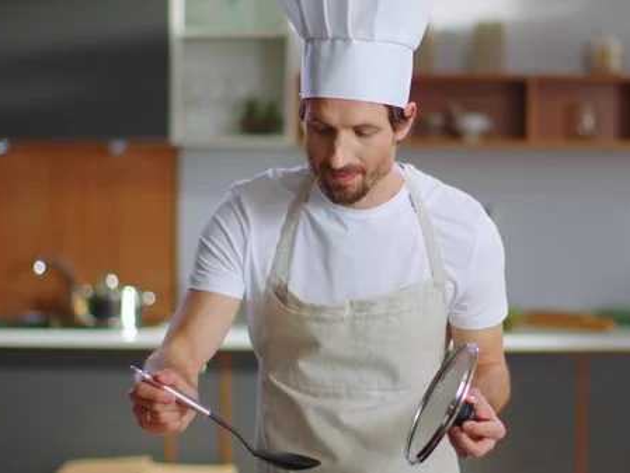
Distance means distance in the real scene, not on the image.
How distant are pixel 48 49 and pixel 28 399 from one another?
1221 millimetres

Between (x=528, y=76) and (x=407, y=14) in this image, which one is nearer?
(x=407, y=14)

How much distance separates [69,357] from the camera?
346 cm

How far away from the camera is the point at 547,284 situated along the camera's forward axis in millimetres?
4059

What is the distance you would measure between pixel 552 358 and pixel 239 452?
1088mm

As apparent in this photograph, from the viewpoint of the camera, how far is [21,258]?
407 cm

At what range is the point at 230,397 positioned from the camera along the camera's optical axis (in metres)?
3.45

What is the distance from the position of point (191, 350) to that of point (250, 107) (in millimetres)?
2143

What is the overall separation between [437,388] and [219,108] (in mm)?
2541

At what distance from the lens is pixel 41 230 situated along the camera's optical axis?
4068 mm

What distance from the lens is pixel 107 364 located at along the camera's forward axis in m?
3.45

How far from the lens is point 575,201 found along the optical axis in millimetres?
4033

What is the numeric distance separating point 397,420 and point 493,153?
2256 millimetres

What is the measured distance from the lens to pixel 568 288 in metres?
4.06

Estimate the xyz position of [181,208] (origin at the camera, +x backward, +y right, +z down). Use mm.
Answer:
(-4075, -523, -110)

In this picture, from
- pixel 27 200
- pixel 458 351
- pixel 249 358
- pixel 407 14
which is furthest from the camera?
pixel 27 200

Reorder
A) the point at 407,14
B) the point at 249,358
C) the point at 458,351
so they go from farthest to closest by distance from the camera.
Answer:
the point at 249,358 → the point at 407,14 → the point at 458,351

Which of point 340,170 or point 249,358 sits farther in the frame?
point 249,358

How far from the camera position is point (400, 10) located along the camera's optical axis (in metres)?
1.81

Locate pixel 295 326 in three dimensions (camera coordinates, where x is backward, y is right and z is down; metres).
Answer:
(-1.91, -0.04, 0.17)

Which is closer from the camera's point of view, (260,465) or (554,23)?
(260,465)

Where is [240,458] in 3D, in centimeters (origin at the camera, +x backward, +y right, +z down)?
(-348, -25, 74)

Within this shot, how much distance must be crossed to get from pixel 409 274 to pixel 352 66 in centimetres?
41
